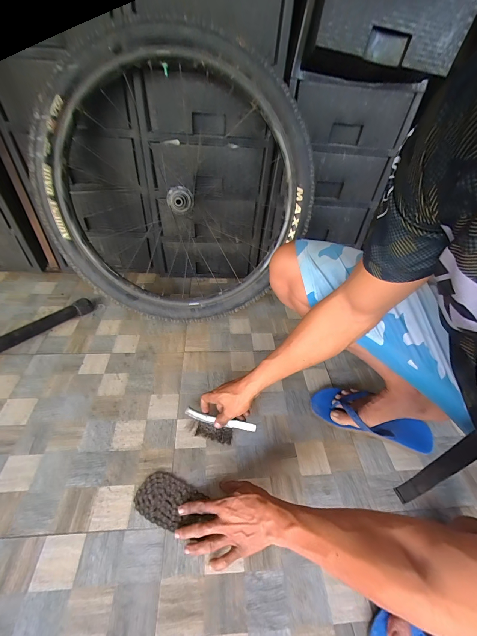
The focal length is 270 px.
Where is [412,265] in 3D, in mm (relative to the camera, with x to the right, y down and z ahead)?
(190, -57, 295)

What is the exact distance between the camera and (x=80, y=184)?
783mm

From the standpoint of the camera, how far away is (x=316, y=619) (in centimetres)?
41.3

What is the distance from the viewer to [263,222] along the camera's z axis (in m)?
0.91

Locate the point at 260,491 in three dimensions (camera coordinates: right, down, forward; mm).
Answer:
(38, 297, 463)

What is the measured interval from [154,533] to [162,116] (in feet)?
3.04

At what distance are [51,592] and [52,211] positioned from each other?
74.1cm

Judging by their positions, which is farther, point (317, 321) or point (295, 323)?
point (295, 323)

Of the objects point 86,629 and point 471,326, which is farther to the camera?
point 86,629

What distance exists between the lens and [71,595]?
1.356 feet

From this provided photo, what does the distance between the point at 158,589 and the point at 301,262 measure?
1.957 feet

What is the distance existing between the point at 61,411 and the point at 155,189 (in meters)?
0.64

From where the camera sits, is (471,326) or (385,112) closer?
(471,326)

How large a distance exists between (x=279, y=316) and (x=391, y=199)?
0.66 meters

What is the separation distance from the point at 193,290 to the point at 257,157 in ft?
1.53

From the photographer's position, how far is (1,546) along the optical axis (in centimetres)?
44.9

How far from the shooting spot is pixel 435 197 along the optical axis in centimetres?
22.4

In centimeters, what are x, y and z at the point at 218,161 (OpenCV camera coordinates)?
(-5.6, -44.3, 76.4)

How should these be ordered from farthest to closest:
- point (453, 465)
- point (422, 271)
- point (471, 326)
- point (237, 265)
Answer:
point (237, 265), point (453, 465), point (422, 271), point (471, 326)

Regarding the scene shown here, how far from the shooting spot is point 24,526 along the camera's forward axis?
0.47 metres

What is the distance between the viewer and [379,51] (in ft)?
1.89

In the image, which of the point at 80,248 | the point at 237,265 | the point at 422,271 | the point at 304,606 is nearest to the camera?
the point at 422,271

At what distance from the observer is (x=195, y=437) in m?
0.59
